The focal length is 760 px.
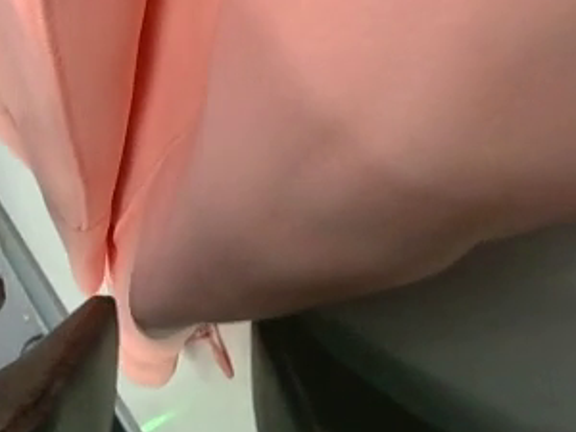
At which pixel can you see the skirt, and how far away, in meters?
[456, 35], 0.057 meters

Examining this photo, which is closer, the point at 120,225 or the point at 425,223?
the point at 425,223

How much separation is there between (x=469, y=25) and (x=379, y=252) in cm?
3.1

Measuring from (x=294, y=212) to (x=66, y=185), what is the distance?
80mm

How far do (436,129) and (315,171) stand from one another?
0.68 inches

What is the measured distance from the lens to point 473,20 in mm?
56

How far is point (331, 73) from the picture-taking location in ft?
0.226

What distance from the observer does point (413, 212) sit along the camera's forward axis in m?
0.072

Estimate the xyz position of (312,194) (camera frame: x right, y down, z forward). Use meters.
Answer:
(0.002, -0.002, 0.079)

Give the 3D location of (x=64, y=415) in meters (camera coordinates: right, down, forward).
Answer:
(-0.027, 0.024, 0.089)

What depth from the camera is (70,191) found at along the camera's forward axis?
0.151 metres

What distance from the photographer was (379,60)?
0.209 feet

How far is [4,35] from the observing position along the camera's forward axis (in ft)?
0.446

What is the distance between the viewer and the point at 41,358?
0.105m

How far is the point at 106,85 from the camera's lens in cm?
12.4

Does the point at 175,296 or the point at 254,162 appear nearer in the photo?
the point at 254,162

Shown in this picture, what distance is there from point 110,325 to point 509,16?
0.292ft

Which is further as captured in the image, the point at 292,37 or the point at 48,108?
the point at 48,108
